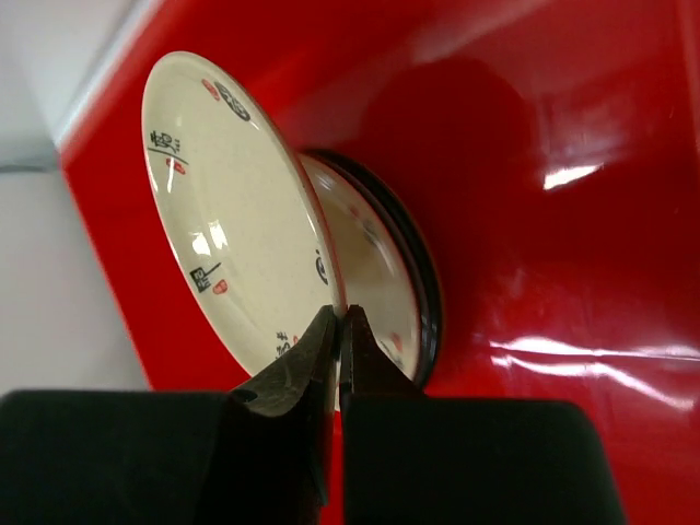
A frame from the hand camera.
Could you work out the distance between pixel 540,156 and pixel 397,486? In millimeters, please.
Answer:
158
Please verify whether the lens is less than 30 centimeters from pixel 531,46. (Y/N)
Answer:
Y
